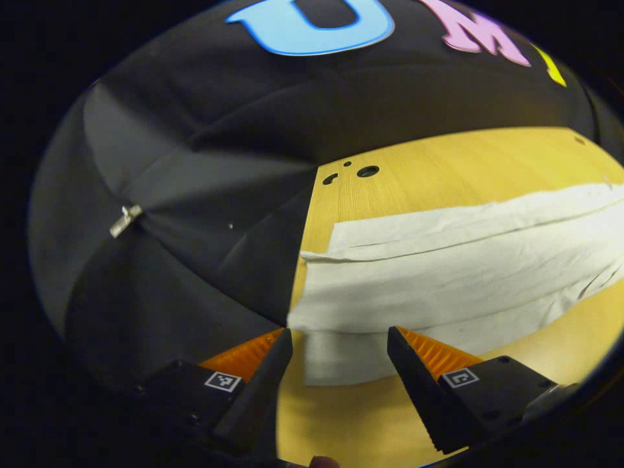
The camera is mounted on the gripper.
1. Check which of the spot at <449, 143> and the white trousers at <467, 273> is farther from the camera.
spot at <449, 143>
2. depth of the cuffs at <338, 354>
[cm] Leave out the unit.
16.9
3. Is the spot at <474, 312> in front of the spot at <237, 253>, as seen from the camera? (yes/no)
yes
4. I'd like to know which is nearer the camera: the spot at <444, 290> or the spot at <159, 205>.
spot at <444, 290>
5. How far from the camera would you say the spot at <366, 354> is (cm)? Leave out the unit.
15.7
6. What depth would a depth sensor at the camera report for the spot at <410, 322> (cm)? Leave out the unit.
16.2
